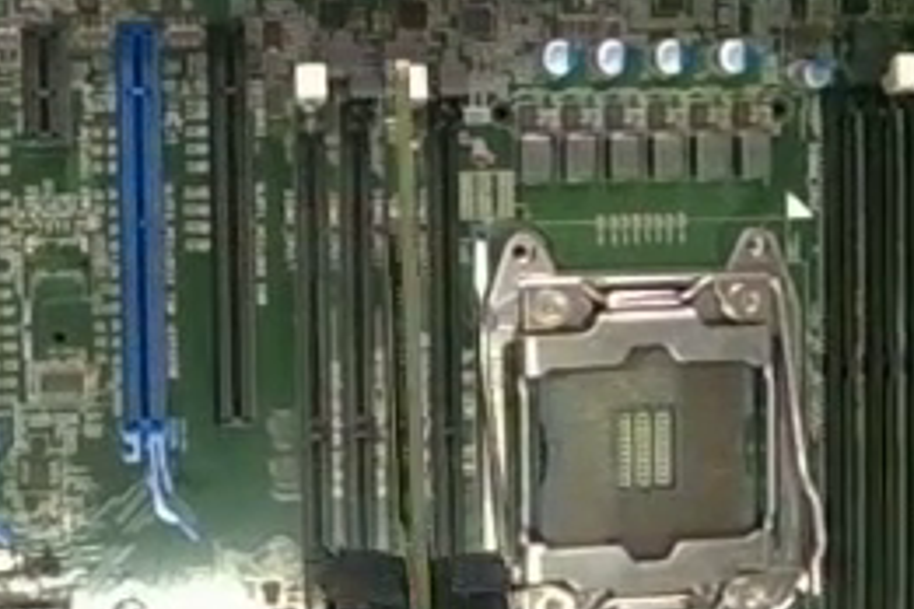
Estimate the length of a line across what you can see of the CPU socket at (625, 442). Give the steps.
Actual span: about 7.7 cm
Opposite edges: (488, 442), (807, 442)
Span in the image = 807 - 488 = 319 px
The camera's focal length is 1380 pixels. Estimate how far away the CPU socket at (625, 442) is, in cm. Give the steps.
Depth = focal length * actual span / span in the image = 1380 * 7.7 / 319 = 33.3 cm
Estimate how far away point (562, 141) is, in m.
0.323
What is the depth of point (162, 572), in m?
0.319
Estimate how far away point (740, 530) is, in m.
0.327
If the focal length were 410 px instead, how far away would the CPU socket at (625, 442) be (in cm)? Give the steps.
Depth = focal length * actual span / span in the image = 410 * 7.7 / 319 = 9.9 cm
